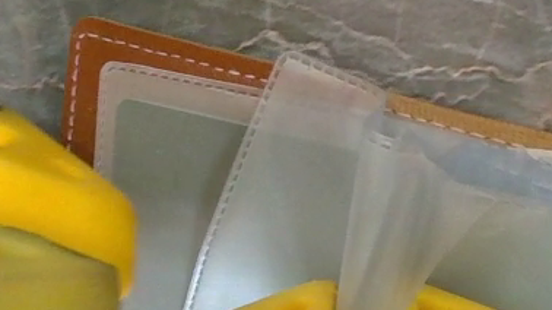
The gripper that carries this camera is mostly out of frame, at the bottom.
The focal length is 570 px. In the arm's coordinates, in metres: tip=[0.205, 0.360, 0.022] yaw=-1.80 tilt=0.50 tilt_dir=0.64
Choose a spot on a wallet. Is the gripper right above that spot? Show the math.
Wallet: pixel (273, 177)
Spot straight below the gripper: (364, 306)
Offset right in the image ≈ -0.015 m
Offset up in the image ≈ 0.021 m
Image right, in the arm's axes = (cos(yaw), sin(yaw)) = (cos(-1.80), sin(-1.80)) = (-0.227, -0.974)
Image up, in the arm's axes = (-sin(yaw), cos(yaw)) = (0.974, -0.227)
Move = offset right × image right + offset up × image up = -0.015 × (-0.227, -0.974) + 0.021 × (0.974, -0.227) = (0.024, 0.010) m
Target = tip + move = (0.205, 0.360) + (0.024, 0.010) = (0.229, 0.370) m
Distance to move = √(0.024² + 0.010²) = 0.026 m
Lined up (within 0.02 m)? 0.026 ≥ 0.02, so no
